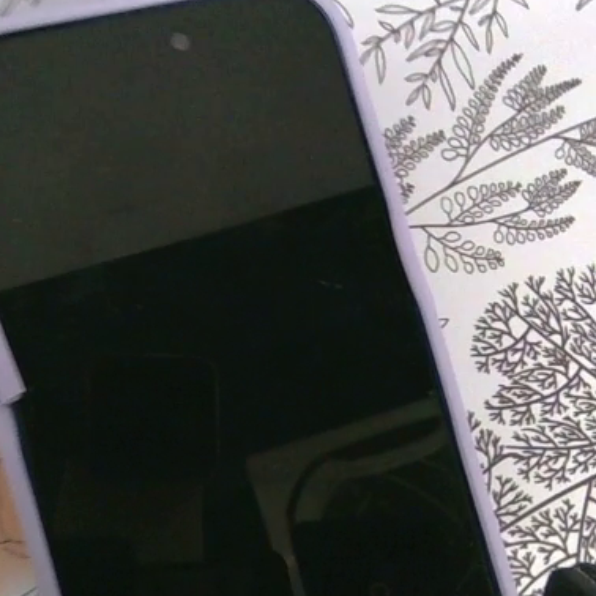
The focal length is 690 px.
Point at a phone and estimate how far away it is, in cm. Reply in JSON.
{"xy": [234, 434], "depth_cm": 11.2}
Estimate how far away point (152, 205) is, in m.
0.113
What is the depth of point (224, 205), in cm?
11.5
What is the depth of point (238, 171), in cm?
11.6
